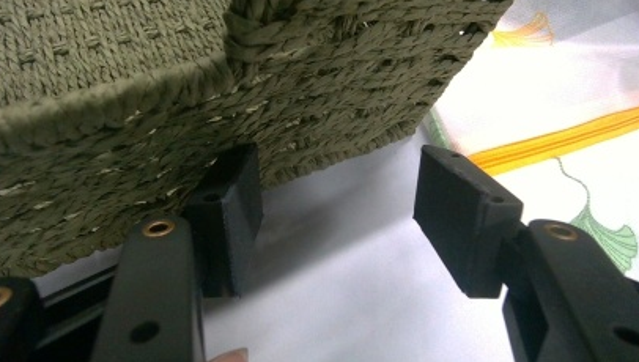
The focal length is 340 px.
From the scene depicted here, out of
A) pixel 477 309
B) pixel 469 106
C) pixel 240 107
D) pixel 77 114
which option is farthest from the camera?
pixel 469 106

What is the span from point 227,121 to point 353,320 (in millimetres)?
78

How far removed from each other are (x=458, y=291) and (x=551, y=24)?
19.4cm

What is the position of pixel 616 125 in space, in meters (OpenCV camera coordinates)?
(0.161, -0.030, 0.186)

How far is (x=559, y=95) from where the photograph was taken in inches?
7.43

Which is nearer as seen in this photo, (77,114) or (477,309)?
(77,114)

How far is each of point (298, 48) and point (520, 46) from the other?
188 mm

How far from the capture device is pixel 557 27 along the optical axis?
218mm

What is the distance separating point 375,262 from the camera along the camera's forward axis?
0.420 ft

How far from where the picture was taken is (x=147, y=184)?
0.092m

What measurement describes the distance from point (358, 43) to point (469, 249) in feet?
0.182

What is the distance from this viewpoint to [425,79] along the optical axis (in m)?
0.120

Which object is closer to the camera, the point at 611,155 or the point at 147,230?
the point at 147,230

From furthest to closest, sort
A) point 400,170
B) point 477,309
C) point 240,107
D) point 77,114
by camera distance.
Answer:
point 400,170 → point 477,309 → point 240,107 → point 77,114

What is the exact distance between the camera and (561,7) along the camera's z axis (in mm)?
230

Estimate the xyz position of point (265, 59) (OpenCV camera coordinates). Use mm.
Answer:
(-11, -25, 70)

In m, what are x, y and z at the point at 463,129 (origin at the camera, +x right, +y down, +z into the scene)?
(0.070, -0.025, 0.165)

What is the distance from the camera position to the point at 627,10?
243mm

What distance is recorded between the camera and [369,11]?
74mm

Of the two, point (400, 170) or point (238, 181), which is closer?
point (238, 181)

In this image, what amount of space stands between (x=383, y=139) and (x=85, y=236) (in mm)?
112

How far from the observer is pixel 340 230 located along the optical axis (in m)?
0.131
